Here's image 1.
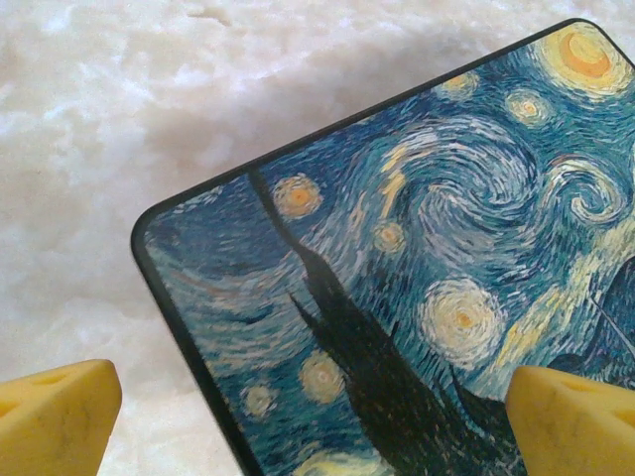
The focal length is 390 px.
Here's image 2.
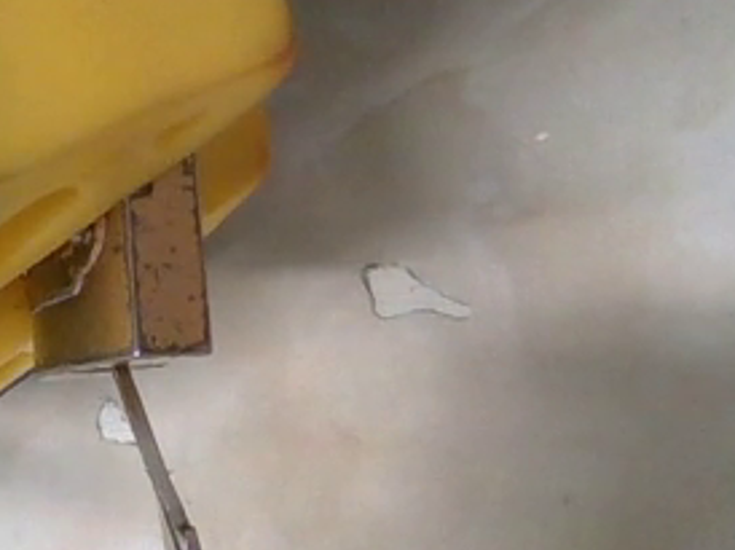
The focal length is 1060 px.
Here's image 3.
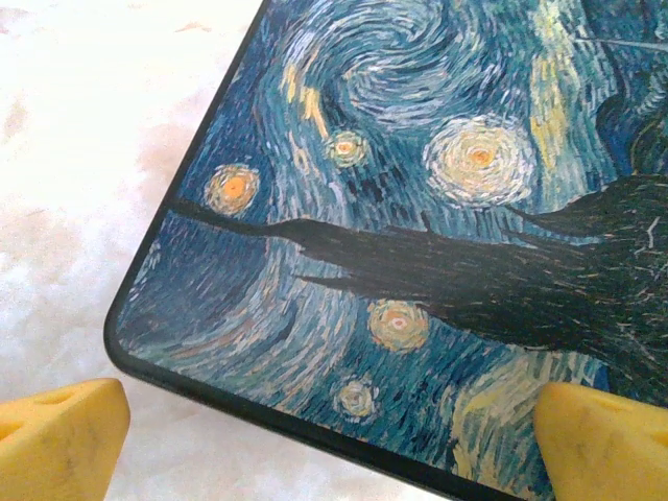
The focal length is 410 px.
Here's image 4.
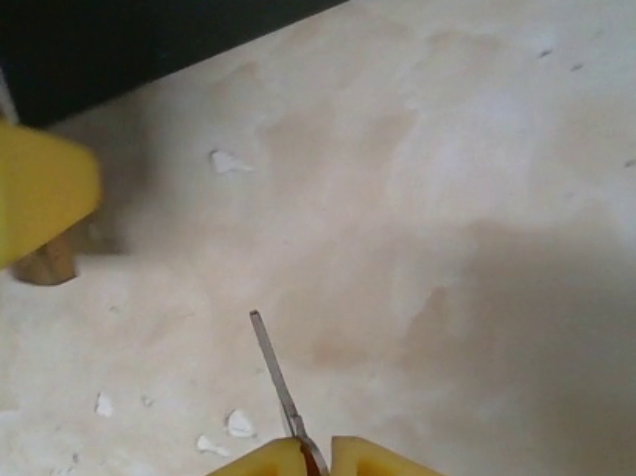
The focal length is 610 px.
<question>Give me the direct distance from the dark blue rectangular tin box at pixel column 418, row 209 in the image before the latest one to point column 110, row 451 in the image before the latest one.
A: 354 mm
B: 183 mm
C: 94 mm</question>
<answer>C</answer>
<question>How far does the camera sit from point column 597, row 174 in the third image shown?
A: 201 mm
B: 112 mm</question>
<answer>B</answer>
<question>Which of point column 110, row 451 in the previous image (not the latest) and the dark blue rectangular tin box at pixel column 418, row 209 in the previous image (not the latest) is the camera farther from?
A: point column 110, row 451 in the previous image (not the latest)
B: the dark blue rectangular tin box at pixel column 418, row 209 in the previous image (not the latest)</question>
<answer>B</answer>
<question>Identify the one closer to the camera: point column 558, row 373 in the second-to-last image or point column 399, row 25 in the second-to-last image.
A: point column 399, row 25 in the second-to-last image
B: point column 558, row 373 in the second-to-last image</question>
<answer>B</answer>
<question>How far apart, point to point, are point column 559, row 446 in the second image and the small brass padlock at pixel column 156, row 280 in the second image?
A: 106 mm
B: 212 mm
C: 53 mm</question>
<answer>C</answer>
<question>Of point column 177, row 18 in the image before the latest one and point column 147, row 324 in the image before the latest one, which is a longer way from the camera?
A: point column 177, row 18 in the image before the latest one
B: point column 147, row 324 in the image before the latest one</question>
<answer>A</answer>
